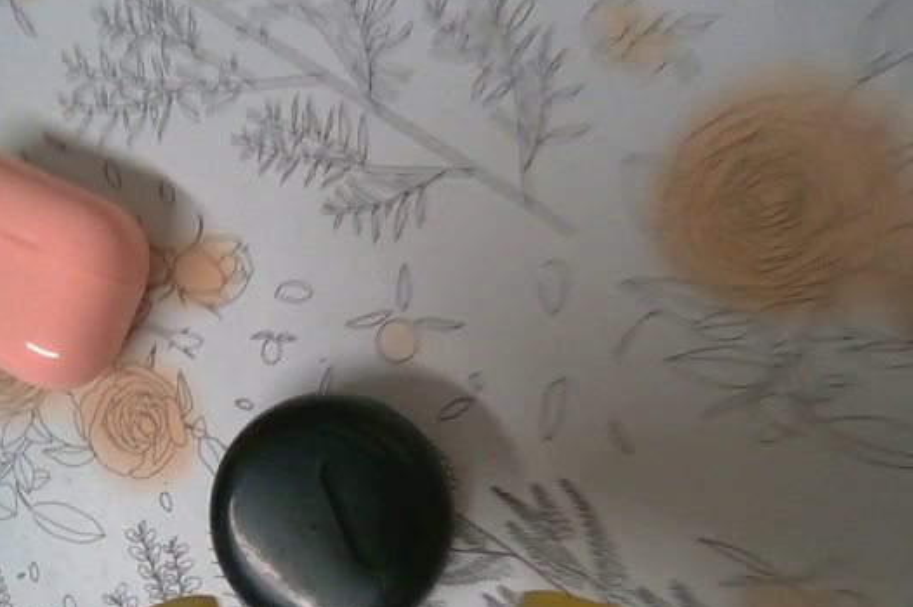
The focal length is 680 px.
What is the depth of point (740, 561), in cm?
12.8
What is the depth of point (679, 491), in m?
0.131
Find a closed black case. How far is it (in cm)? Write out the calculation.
Pixel: (332, 517)
Endpoints: (210, 519), (452, 519)
Apparent span = 452 - 210 = 242 px
True span ≈ 4.8 cm
Distance from the camera = focal length × true span / apparent span = 680 × 4.8 / 242 = 13.5 cm
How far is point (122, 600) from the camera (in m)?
0.159
